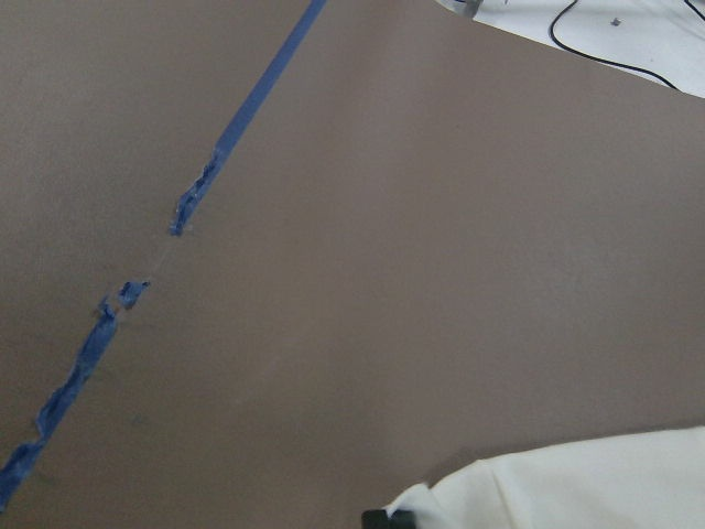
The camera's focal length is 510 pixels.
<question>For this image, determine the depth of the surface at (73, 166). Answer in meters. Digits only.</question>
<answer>0.263</answer>
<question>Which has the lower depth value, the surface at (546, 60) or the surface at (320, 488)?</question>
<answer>surface at (320, 488)</answer>
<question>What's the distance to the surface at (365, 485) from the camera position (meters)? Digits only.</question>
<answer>0.206</answer>
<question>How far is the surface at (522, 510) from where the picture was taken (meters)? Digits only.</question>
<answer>0.210</answer>
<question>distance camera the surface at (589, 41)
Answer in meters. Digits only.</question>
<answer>0.579</answer>
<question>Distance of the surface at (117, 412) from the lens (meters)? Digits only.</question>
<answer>0.205</answer>
